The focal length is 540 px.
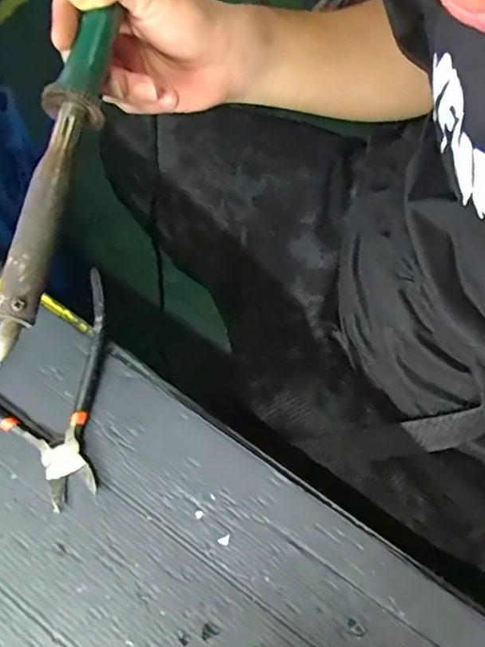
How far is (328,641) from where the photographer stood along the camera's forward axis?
0.309m

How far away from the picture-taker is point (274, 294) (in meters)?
0.515

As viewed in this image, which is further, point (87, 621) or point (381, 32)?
point (381, 32)

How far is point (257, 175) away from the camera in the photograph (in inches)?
21.27

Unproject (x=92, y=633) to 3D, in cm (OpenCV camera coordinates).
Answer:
(-8.5, 17.5, 31.1)

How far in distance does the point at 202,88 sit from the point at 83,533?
28.8 centimetres

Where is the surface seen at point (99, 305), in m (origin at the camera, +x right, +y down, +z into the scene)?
(-0.096, -0.012, 0.361)

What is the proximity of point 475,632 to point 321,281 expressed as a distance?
278 millimetres

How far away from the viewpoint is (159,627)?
1.026 feet

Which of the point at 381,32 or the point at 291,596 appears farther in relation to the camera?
the point at 381,32

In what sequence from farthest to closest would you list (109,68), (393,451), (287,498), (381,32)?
(393,451) > (381,32) > (287,498) > (109,68)

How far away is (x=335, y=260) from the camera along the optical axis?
0.473 metres

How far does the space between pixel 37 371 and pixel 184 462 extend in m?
0.114

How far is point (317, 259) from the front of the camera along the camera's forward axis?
48.9 centimetres

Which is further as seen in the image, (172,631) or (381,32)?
(381,32)

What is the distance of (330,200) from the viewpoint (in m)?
0.501

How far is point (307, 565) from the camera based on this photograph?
321mm

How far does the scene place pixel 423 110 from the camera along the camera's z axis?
0.441m

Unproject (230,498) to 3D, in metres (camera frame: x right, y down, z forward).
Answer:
(-0.007, 0.106, 0.331)

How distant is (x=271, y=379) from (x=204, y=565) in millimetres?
207

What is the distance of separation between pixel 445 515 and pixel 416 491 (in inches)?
1.08

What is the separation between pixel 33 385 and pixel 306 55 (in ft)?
0.960

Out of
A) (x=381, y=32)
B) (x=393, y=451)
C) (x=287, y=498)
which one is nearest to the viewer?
(x=287, y=498)
